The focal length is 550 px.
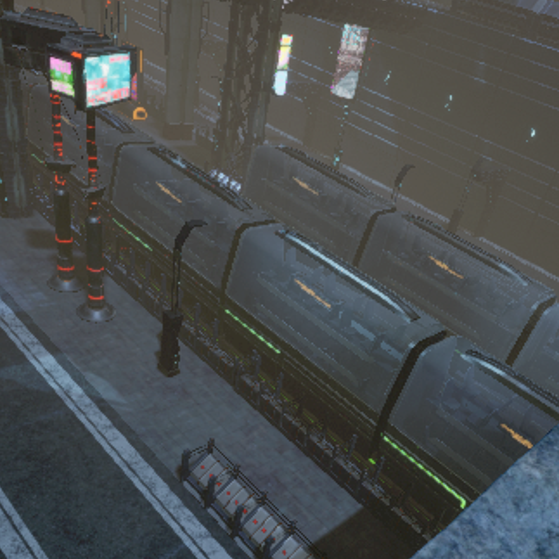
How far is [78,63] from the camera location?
689 inches

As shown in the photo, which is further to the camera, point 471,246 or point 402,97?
point 402,97

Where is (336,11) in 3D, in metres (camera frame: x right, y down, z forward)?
(3.57, -15.01, 34.98)

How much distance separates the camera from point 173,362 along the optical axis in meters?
19.8

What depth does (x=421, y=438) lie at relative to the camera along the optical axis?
676 inches

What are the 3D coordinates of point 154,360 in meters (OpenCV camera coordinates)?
(-4.49, 3.14, 20.74)

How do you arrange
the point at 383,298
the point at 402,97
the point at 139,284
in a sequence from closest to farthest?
1. the point at 383,298
2. the point at 139,284
3. the point at 402,97

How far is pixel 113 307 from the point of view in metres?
23.3

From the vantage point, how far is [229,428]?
1818 centimetres

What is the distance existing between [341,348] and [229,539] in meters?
8.10

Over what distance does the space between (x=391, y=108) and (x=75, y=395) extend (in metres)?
33.3

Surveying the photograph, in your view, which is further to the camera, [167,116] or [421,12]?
[167,116]

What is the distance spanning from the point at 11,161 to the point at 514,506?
2942 centimetres

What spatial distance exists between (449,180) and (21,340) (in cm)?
3063

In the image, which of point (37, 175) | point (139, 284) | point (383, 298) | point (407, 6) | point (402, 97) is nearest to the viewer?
point (383, 298)

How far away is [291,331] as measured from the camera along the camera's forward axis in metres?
19.6

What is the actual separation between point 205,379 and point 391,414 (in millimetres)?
7247

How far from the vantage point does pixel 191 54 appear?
137 feet

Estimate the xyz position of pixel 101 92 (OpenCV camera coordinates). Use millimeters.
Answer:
(-5197, -5349, 18627)

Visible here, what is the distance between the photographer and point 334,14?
35.5 m

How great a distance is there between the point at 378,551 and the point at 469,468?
11.7 feet

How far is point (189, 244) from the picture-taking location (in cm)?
2441

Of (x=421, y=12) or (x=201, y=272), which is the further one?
(x=421, y=12)
